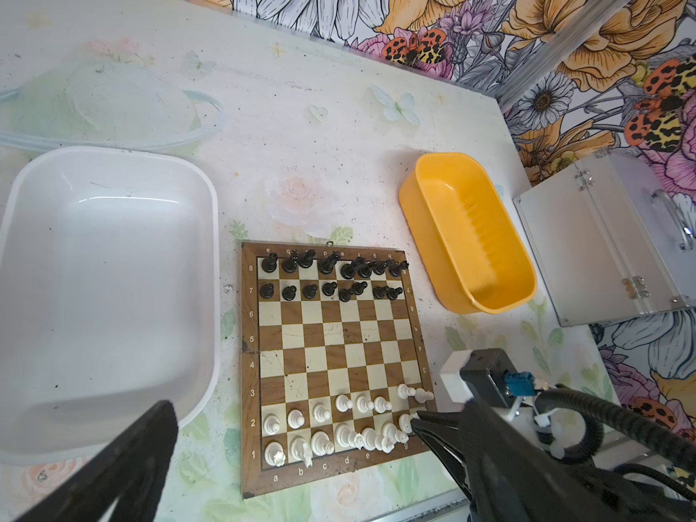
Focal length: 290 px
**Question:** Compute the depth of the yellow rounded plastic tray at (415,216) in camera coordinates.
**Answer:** 18 inches

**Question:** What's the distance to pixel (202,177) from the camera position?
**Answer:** 12 inches

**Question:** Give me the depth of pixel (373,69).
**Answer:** 24 inches

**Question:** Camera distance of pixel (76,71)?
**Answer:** 13 inches

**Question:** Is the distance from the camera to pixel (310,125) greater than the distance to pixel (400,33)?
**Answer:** no

